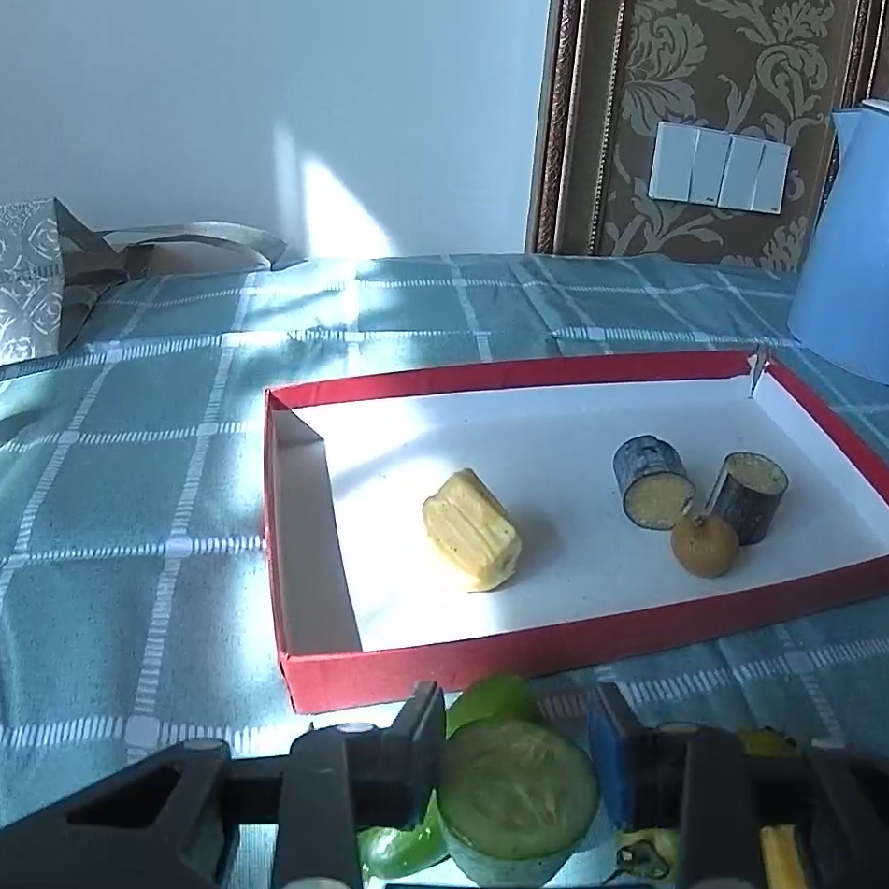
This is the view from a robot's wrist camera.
Q1. Which way across the photo must the brown fruit seen at (706,547) be dragged so that it reaches the tray seen at (367,619)? Answer right or left. Return JSON.
A1. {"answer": "left"}

Q2. Do you think the brown fruit seen at (706,547) is narrow enough for the gripper fingers if they open to 0.013 meters? Return JSON.
A2. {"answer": false}

Q3. The cut cucumber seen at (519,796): which way does the tray seen at (367,619) have to move to get there, right or left? Return JSON.
A3. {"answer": "right"}

Q4. To be at the cut cucumber, must the tray seen at (367,619) go farther from the camera or closer to it? Return JSON.
A4. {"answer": "closer"}

Q5. The brown fruit seen at (706,547) is where the cut cucumber needs to go. Does it have to move closer to the camera or farther from the camera? Return JSON.
A5. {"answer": "farther"}

Q6. From the brown fruit seen at (706,547), which vertical direction in the image leads to the cut cucumber? Say up or down. Return JSON.
A6. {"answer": "down"}

